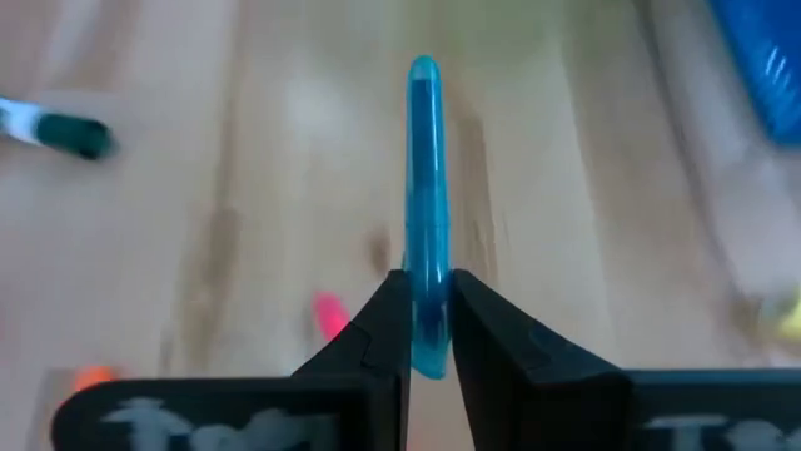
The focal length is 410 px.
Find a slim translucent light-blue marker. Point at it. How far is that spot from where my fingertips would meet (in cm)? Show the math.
Where the fingertips would meet: pixel (438, 291), depth ≈ 10.9 cm
Slim translucent light-blue marker: pixel (427, 261), depth ≈ 10.1 cm
Forward = object depth − fingertip depth = 10.1 − 10.9 = -0.8 cm
Right of the fingertips ≈ -0.3 cm
Down from the fingertips ≈ -0.9 cm
Straight-line distance = √(forward² + right² + down²) = √((-0.8)² + (-0.3)² + (-0.9)²) = 1.2 cm
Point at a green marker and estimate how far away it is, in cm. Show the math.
Pixel: (38, 125)
Edges: (50, 147), (58, 113)
Size in pixels = √((58 − 50)² + (147 − 113)²) = 35 px
True size ≈ 1.5 cm
Distance from the camera = focal length × true size ÷ size in pixels = 410 × 1.5 ÷ 35 = 17.6 cm
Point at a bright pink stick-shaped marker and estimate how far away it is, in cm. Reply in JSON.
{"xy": [329, 308], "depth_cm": 16.1}
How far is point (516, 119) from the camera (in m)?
0.191
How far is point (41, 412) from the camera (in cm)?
14.8
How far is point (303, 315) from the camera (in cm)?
16.0
